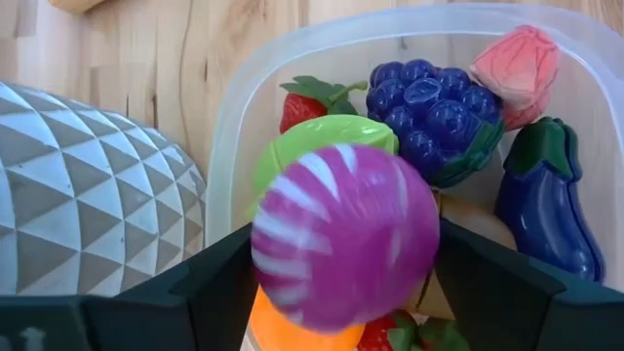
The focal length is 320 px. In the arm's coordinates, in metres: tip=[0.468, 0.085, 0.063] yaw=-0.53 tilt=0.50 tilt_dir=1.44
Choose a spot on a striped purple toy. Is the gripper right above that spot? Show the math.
Striped purple toy: pixel (292, 243)
Going straight down, the gripper lands at: (344, 233)
Error right in the image ~ -0.008 m
Error up in the image ~ 0.000 m
Image right, in the arm's axes = (cos(yaw), sin(yaw)) = (cos(-0.53), sin(-0.53)) = (0.863, -0.506)
Image up, in the arm's axes = (-sin(yaw), cos(yaw)) = (0.506, 0.863)
Move = error right * image right + error up * image up = -0.008 * (0.863, -0.506) + 0.000 * (0.506, 0.863) = (-0.007, 0.004) m
New position = tip + move = (0.468, 0.085) + (-0.007, 0.004) = (0.461, 0.089) m
Length of the move = sqrt((-0.007)**2 + 0.004**2) = 0.008 m
Lined up (within 0.02 m)? 0.008 < 0.02, so yes
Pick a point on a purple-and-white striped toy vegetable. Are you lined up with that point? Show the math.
Purple-and-white striped toy vegetable: pixel (343, 234)
Going straight down, the gripper lands at: (344, 233)
Error right in the image ~ 0.004 m
Error up in the image ~ 0.003 m
Image right, in the arm's axes = (cos(yaw), sin(yaw)) = (cos(-0.53), sin(-0.53)) = (0.863, -0.506)
Image up, in the arm's axes = (-sin(yaw), cos(yaw)) = (0.506, 0.863)
Move = error right * image right + error up * image up = 0.004 * (0.863, -0.506) + 0.003 * (0.506, 0.863) = (0.005, 0.001) m
New position = tip + move = (0.468, 0.085) + (0.005, 0.001) = (0.473, 0.086) m
Length of the move = sqrt(0.005**2 + 0.001**2) = 0.005 m
Lined up (within 0.02 m)? 0.005 < 0.02, so yes
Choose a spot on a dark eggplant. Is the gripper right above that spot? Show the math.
Dark eggplant: pixel (546, 199)
Going straight down, the gripper lands at: (344, 233)
Error right in the image ~ 0.076 m
Error up in the image ~ 0.012 m
Image right, in the arm's axes = (cos(yaw), sin(yaw)) = (cos(-0.53), sin(-0.53)) = (0.863, -0.506)
Image up, in the arm's axes = (-sin(yaw), cos(yaw)) = (0.506, 0.863)
Move = error right * image right + error up * image up = 0.076 * (0.863, -0.506) + 0.012 * (0.506, 0.863) = (0.072, -0.028) m
New position = tip + move = (0.468, 0.085) + (0.072, -0.028) = (0.540, 0.057) m
Length of the move = sqrt(0.072**2 + (-0.028)**2) = 0.077 m
Lined up (within 0.02 m)? 0.077 >= 0.02, so no
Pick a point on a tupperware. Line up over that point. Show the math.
Tupperware: pixel (292, 58)
Going straight down, the gripper lands at: (344, 233)
Error right in the image ~ -0.036 m
Error up in the image ~ 0.096 m
Image right, in the arm's axes = (cos(yaw), sin(yaw)) = (cos(-0.53), sin(-0.53)) = (0.863, -0.506)
Image up, in the arm's axes = (-sin(yaw), cos(yaw)) = (0.506, 0.863)
Move = error right * image right + error up * image up = -0.036 * (0.863, -0.506) + 0.096 * (0.506, 0.863) = (0.018, 0.101) m
New position = tip + move = (0.468, 0.085) + (0.018, 0.101) = (0.486, 0.186) m
Length of the move = sqrt(0.018**2 + 0.101**2) = 0.103 m
Lined up before moving (within 0.02 m)? 0.103 >= 0.02, so no
